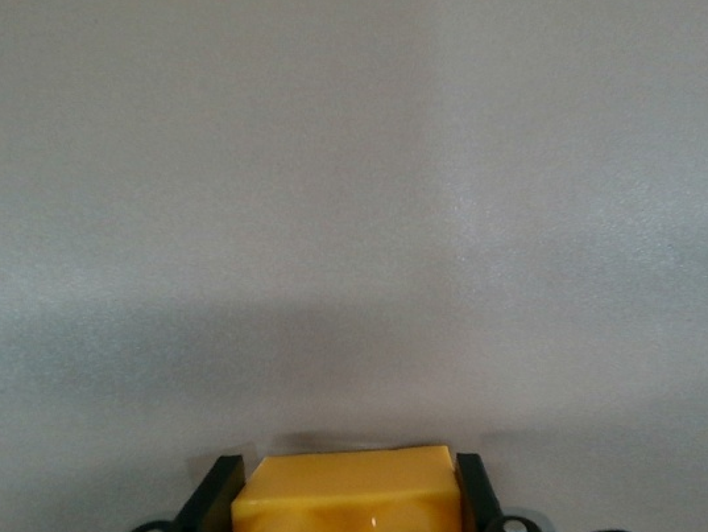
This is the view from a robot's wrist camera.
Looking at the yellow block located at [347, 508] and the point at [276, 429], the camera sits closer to the yellow block located at [347, 508].
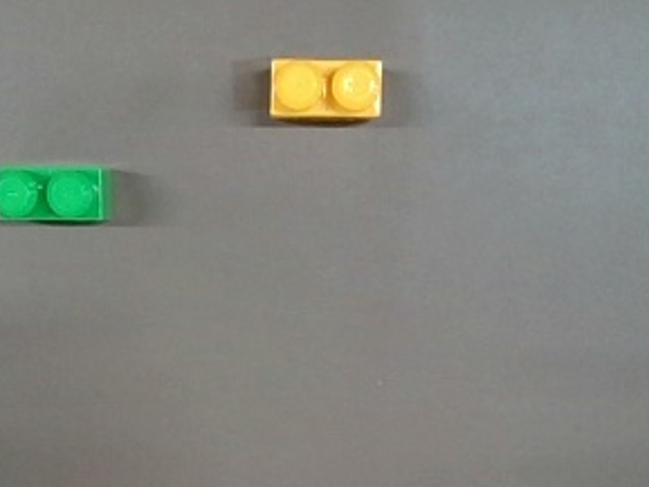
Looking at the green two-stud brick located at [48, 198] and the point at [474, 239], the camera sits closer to the green two-stud brick located at [48, 198].
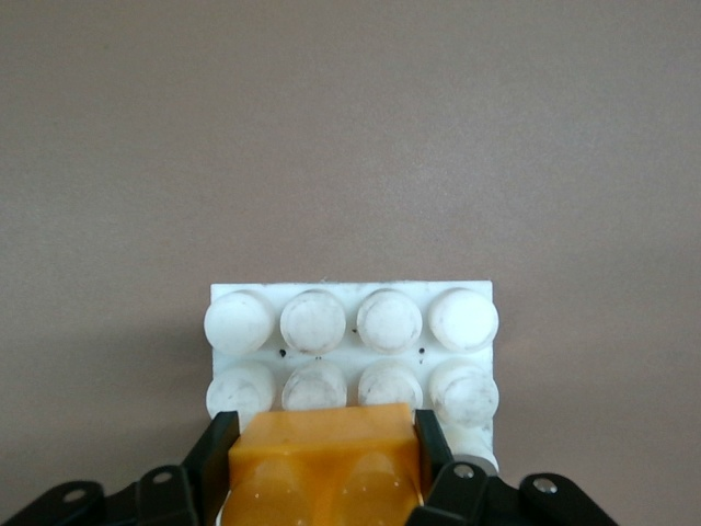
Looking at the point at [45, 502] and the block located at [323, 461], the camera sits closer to the point at [45, 502].
